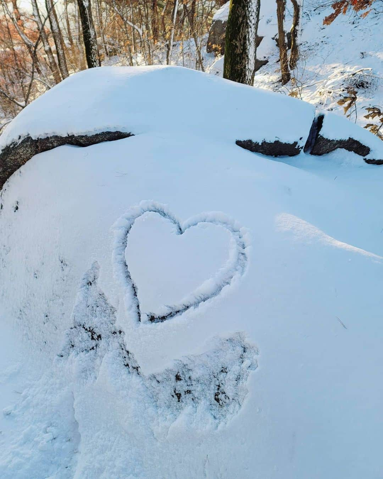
[INFO] width across the heart drawn in snow at pixel (202, 290): 36 cm
